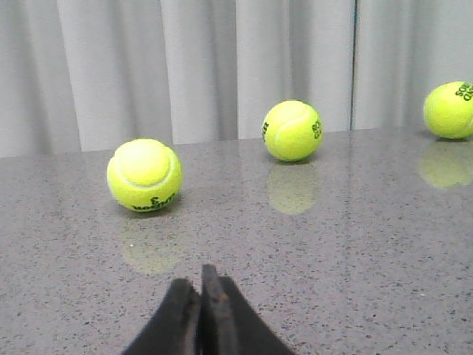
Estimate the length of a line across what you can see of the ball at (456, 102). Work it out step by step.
Physical size: about 6.5 cm
Opposite edges: (456, 81), (456, 138)
Apparent size = 138 - 81 = 57 px
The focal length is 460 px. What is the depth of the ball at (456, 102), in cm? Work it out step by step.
Distance from the camera = focal length * physical size / apparent size = 460 * 6.5 / 57 = 52.5 cm
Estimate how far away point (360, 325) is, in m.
0.246
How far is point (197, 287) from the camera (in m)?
0.299
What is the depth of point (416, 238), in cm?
33.0
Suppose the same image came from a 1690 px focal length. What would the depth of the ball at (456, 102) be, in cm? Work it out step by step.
Distance from the camera = focal length * physical size / apparent size = 1690 * 6.5 / 57 = 192.7 cm
